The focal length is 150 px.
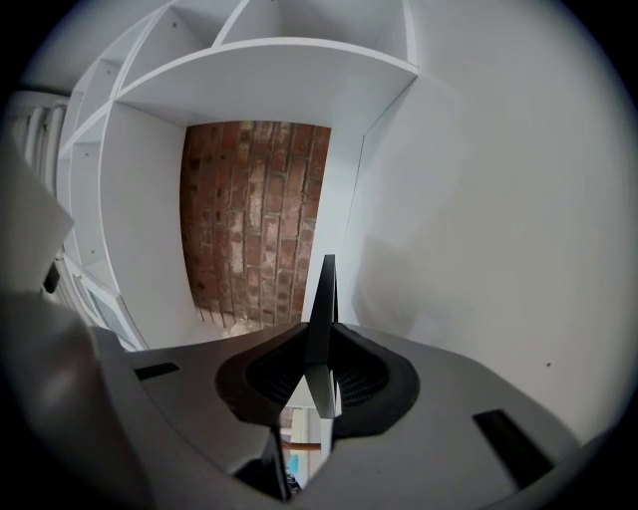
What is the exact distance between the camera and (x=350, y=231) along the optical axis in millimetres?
350

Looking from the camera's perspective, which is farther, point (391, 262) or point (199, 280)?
point (199, 280)

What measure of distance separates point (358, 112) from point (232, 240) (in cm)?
49.8

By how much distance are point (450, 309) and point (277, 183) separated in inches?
18.48

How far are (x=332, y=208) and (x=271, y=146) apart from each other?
0.876ft

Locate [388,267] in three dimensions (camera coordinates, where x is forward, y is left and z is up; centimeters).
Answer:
(17.7, -8.4, -2.1)

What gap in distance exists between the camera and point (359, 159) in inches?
13.02

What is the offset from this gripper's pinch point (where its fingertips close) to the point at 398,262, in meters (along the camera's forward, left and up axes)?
(0.051, -0.094, 0.040)

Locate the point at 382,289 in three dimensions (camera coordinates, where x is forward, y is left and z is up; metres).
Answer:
(0.183, -0.079, -0.050)

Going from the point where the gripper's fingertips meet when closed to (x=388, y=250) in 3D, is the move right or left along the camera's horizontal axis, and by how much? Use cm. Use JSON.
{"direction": "right", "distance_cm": 9.3}

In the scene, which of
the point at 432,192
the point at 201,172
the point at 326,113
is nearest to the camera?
the point at 432,192

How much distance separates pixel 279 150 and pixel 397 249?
425mm

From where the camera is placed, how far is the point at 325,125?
0.967 feet

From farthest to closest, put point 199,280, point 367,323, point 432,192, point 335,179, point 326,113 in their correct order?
point 199,280 → point 335,179 → point 326,113 → point 367,323 → point 432,192

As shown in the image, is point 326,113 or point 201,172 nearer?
point 326,113

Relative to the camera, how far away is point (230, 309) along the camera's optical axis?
56.2cm

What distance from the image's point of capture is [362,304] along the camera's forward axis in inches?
9.16

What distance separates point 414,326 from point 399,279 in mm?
52

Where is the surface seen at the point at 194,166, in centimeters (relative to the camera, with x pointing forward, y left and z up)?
(38.0, 41.9, 28.0)

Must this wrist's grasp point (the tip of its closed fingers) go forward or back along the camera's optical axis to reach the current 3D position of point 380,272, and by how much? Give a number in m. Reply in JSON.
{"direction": "forward", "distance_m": 0.087}

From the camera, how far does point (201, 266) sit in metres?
0.494

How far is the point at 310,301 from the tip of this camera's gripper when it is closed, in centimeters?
36.6

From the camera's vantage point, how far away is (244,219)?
0.450 metres

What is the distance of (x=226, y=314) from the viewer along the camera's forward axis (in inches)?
22.43

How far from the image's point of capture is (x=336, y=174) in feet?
1.129

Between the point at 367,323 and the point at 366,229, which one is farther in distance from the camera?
the point at 366,229

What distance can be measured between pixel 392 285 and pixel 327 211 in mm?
260
